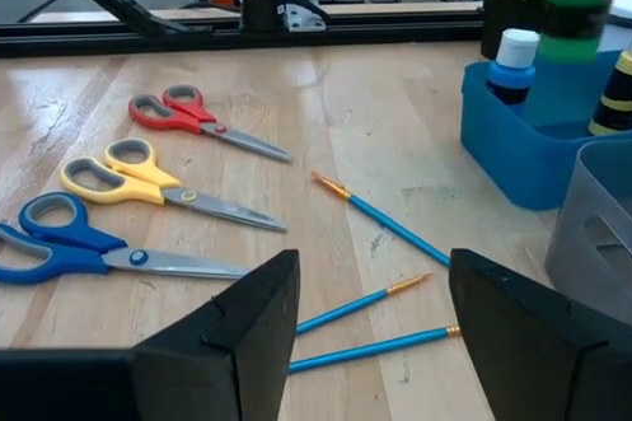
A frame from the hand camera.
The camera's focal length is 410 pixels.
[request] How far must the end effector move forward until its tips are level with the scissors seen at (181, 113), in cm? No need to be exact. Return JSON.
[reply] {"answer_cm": 30}
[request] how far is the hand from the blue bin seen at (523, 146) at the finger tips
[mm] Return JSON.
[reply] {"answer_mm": 216}
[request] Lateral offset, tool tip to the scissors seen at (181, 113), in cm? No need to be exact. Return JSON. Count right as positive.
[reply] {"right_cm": -16}
